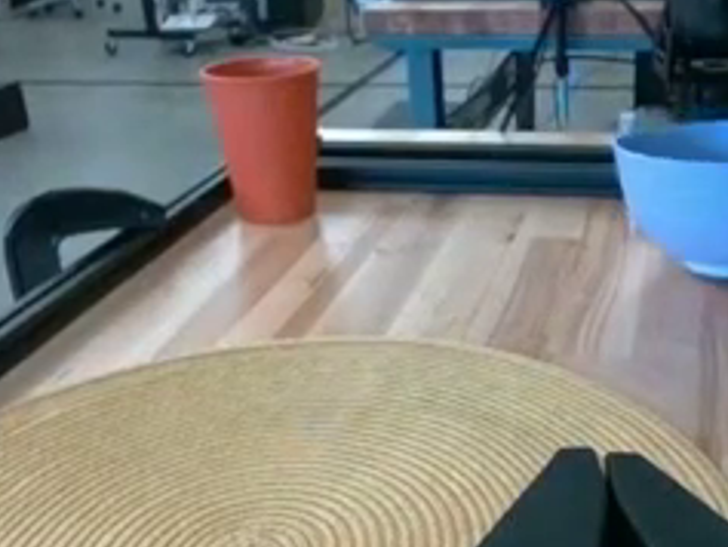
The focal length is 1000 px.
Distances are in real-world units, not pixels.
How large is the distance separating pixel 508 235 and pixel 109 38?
4.878 meters

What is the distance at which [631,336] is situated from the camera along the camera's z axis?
0.521 meters

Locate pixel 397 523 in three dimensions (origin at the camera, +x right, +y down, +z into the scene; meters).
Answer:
(0.014, 0.098, 0.387)

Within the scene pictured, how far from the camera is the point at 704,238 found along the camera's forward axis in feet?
1.791

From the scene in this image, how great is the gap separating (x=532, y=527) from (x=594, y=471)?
1.8 cm

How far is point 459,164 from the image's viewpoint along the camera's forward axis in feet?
2.606

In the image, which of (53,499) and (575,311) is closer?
(53,499)

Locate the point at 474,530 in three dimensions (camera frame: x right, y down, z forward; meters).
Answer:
(0.043, 0.099, 0.377)

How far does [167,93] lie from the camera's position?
5.214m

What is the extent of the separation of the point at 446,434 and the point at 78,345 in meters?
0.238

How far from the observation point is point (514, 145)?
0.826 meters

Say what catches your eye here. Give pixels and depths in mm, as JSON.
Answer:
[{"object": "pale purple bowl", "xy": [723, 192], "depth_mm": 526}]

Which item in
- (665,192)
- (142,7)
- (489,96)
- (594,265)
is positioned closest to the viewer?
(665,192)

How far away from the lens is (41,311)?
59.8 cm

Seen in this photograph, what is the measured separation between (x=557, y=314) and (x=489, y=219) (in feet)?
0.578

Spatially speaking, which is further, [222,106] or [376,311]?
[222,106]

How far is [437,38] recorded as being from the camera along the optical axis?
182.1 cm

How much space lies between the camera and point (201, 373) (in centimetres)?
52.6
